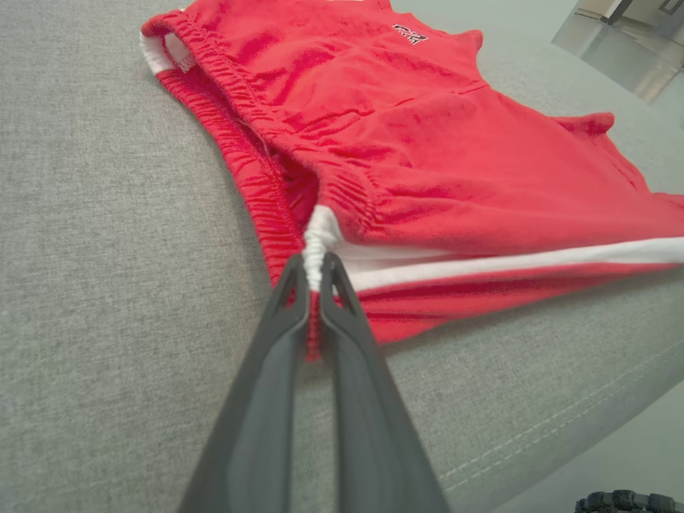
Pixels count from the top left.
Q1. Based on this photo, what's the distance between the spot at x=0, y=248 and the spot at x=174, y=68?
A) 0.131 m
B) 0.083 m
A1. A) 0.131 m

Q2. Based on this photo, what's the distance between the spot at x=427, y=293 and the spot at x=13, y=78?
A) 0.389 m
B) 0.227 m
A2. B) 0.227 m

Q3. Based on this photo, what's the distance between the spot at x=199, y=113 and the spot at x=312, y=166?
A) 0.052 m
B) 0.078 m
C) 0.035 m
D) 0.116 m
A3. B) 0.078 m

